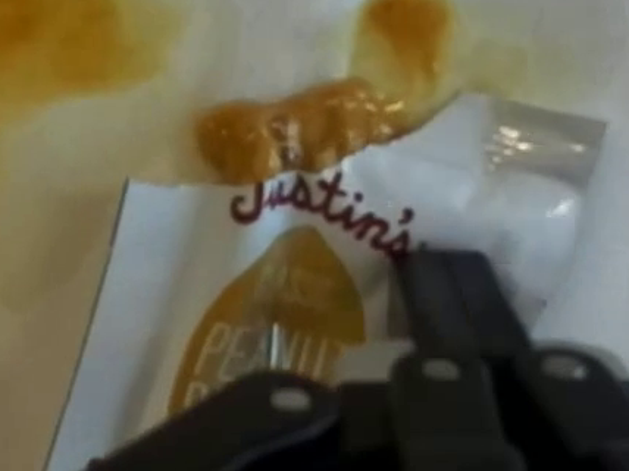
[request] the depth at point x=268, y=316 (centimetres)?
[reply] Roughly 17.1 centimetres from the viewpoint.
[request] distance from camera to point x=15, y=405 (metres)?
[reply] 0.191 metres from the camera.
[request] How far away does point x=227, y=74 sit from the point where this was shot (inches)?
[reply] 6.8 inches, roughly.
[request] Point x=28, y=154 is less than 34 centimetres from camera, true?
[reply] yes
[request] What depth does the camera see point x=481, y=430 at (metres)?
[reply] 0.114 metres.
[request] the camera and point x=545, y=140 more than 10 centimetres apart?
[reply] yes
